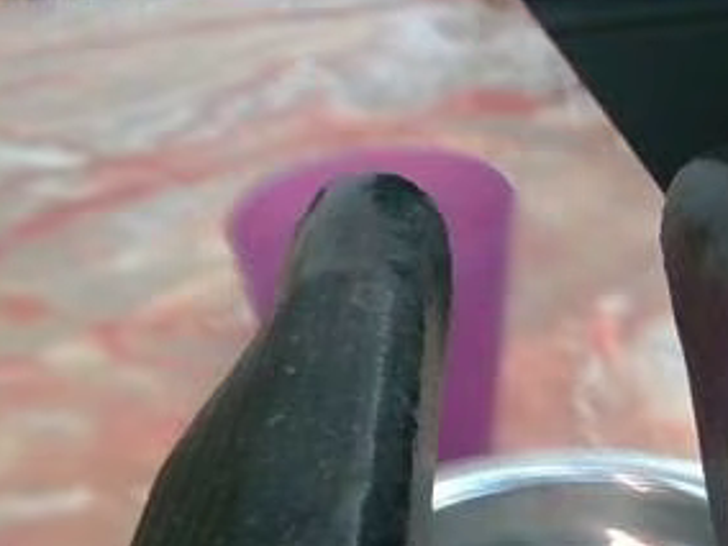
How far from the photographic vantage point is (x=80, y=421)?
35.7 cm

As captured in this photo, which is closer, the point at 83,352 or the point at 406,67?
the point at 83,352

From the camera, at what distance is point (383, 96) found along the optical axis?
58.0 cm

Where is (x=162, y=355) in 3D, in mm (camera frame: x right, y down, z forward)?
(-70, 29, 383)

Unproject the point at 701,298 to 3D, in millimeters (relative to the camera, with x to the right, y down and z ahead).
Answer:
(31, 2, 91)

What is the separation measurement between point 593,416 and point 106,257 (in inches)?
9.02

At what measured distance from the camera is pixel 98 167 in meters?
0.539

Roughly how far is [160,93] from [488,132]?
21.4cm

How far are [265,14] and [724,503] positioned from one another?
710mm

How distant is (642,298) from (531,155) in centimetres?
13.9

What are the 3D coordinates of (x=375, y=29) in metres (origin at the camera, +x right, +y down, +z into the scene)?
(0.009, -0.165, 0.696)

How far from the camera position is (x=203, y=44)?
70.7 centimetres

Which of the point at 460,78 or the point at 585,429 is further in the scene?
the point at 460,78

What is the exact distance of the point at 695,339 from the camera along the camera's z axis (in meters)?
0.095

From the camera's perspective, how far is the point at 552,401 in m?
0.326

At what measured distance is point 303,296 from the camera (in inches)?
3.07

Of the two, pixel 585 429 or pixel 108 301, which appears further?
pixel 108 301

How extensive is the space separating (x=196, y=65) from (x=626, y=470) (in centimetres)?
50.8

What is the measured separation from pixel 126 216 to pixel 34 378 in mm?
120

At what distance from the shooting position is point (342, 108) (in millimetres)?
571

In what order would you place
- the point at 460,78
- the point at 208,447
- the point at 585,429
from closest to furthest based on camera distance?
1. the point at 208,447
2. the point at 585,429
3. the point at 460,78

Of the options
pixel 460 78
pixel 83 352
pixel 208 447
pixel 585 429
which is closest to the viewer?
pixel 208 447

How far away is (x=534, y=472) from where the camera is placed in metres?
0.228
